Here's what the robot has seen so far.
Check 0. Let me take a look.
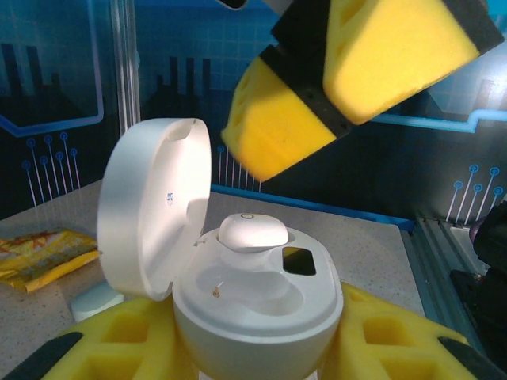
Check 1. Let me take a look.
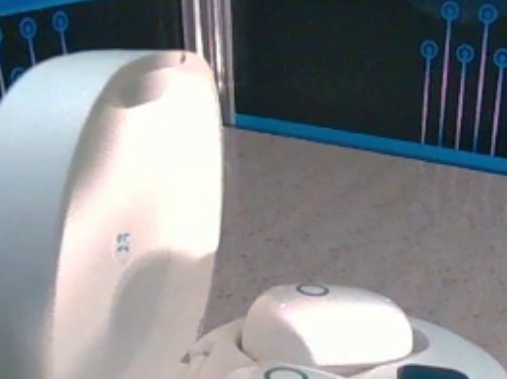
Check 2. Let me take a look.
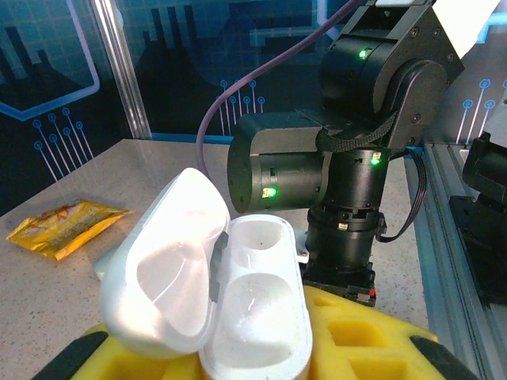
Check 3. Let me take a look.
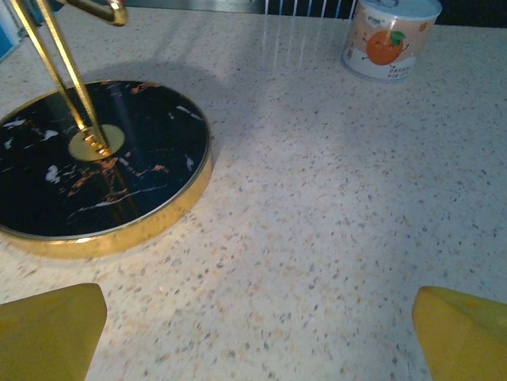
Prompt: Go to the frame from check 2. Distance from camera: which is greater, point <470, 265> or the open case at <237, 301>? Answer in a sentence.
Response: Point <470, 265> is deeper.

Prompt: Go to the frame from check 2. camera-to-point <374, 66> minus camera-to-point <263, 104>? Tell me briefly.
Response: Looks like -0.548 m.

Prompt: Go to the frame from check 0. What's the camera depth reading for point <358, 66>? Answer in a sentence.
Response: It's 0.079 m away.

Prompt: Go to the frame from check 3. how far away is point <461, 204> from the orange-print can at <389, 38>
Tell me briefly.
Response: About 0.162 m apart.

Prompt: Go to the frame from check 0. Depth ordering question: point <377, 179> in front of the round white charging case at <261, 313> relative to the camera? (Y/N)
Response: N

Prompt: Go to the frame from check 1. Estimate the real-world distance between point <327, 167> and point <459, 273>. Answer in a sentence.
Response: They're about 0.217 m apart.

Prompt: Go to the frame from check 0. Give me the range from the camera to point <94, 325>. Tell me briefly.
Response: Approximately 0.062 m.

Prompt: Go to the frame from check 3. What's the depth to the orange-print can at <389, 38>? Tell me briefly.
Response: Depth: 0.278 m.

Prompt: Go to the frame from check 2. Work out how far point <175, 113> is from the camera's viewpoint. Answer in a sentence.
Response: It's 0.831 m away.

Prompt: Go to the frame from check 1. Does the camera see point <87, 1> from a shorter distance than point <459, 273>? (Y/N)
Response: N

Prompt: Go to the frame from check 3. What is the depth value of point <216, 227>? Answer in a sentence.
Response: The camera is 0.195 m from point <216, 227>.

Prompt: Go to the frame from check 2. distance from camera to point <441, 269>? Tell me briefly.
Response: Close to 0.384 m.

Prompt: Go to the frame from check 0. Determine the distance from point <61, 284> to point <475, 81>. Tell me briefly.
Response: Approximately 0.768 m.

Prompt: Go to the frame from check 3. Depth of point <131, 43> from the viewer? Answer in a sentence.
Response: It's about 0.341 m away.

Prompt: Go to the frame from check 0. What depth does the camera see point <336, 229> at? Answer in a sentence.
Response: It's 0.606 m away.

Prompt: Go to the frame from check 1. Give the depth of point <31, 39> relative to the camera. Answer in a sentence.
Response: It's roughly 0.680 m from the lens.

